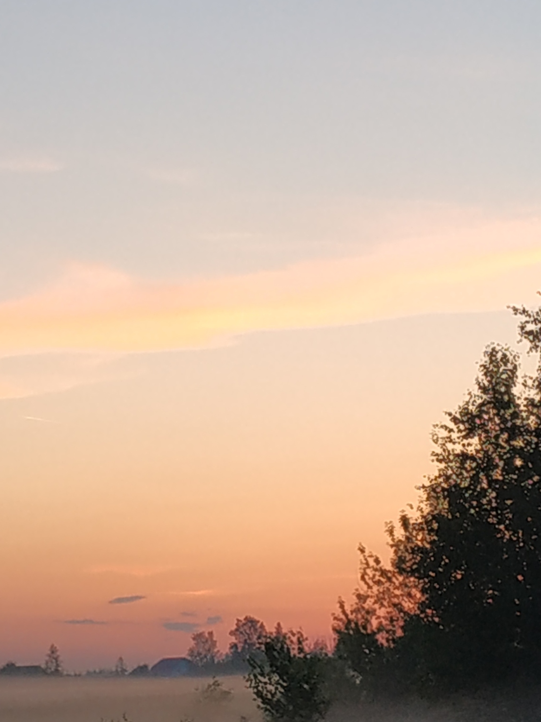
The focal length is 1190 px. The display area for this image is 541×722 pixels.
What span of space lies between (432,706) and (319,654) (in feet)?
10.4

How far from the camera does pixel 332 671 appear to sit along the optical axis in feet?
113

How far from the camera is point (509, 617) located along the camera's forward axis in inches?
1068

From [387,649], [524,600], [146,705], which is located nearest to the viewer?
[524,600]

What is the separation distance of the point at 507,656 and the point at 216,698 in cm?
2869

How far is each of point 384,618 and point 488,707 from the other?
12245 mm

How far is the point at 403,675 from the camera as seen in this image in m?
31.9

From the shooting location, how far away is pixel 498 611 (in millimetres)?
27082

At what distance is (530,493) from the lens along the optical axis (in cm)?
2788

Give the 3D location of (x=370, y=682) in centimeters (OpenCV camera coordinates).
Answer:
(287, 921, 3357)

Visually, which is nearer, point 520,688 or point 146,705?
point 520,688

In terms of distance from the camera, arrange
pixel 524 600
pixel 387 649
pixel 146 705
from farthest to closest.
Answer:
pixel 146 705
pixel 387 649
pixel 524 600

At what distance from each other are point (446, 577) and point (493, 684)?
8.80 feet

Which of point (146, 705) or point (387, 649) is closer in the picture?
point (387, 649)

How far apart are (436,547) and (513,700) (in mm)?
3922

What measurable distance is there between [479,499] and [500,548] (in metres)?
1.32

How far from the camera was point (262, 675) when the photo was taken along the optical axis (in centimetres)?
2517

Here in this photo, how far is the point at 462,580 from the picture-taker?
27.6m

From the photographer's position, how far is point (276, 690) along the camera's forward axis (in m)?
25.0

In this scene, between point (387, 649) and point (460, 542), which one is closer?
point (460, 542)

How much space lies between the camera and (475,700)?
90.2 ft

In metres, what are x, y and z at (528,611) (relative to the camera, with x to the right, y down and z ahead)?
(5.92, 5.74, 27.10)

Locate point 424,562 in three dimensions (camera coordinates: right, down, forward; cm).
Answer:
(365, 477, 2797)
